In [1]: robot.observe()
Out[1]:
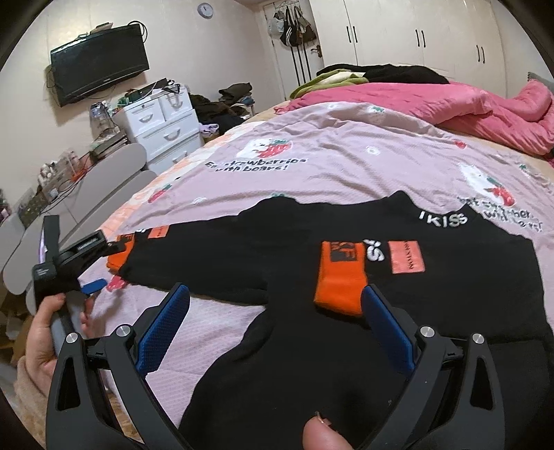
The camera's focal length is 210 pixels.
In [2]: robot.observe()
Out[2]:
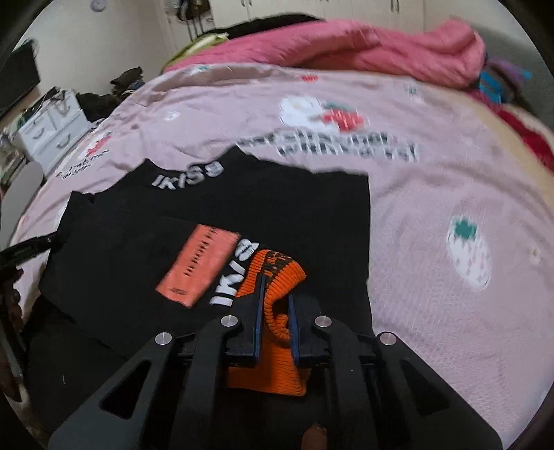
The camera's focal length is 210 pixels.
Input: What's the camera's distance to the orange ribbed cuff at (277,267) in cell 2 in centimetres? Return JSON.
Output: {"answer_cm": 11.4}
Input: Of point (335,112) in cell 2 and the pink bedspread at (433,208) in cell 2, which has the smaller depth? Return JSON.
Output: {"answer": "pink bedspread at (433,208) in cell 2"}
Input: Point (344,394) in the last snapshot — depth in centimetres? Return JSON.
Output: {"answer_cm": 4.0}
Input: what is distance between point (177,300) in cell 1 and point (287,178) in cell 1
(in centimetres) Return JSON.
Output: {"answer_cm": 33.9}
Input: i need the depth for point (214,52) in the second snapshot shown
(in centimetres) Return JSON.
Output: {"answer_cm": 57.3}
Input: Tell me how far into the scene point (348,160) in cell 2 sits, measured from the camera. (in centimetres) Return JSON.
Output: {"answer_cm": 22.0}
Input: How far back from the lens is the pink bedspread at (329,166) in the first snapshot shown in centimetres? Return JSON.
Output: {"answer_cm": 40.0}
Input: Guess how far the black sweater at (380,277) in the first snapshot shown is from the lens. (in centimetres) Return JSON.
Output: {"answer_cm": 20.0}
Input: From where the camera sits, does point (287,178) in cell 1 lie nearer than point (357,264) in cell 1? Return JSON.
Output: {"answer": false}
